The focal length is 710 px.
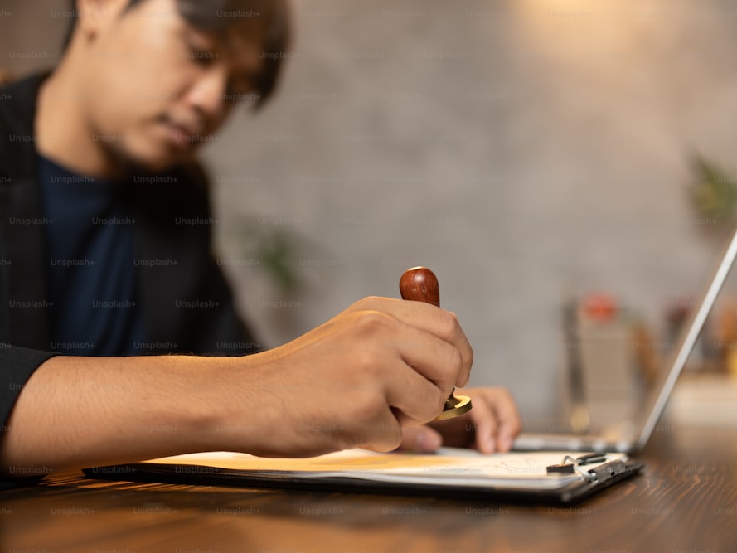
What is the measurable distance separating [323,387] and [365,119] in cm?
264

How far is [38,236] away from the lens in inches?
49.2

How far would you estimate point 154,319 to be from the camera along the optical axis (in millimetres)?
1522

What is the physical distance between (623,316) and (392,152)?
1.16 m

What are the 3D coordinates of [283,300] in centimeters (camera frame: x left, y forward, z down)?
(37, 308, 11)

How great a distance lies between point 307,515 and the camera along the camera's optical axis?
43cm

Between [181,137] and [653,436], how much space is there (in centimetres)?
111

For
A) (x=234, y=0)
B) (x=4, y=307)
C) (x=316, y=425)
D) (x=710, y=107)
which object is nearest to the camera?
(x=316, y=425)

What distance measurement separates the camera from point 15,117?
139 cm

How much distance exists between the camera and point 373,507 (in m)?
0.45

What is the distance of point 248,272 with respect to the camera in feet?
10.2

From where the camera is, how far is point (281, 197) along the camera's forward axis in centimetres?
312

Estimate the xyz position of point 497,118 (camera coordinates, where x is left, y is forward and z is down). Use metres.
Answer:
(-0.54, 2.95, -0.66)

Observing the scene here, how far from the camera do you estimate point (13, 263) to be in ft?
3.96

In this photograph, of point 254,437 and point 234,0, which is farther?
point 234,0

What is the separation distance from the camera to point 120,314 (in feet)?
5.03

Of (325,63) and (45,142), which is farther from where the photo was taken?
(325,63)

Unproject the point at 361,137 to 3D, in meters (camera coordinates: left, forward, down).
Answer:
(0.03, 3.05, -0.60)

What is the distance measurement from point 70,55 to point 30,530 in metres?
1.50

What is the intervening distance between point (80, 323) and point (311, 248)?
1.63m

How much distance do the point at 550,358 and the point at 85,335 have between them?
191 cm

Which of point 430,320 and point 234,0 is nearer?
point 430,320

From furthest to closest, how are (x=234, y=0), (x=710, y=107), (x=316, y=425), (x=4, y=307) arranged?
(x=710, y=107)
(x=234, y=0)
(x=4, y=307)
(x=316, y=425)
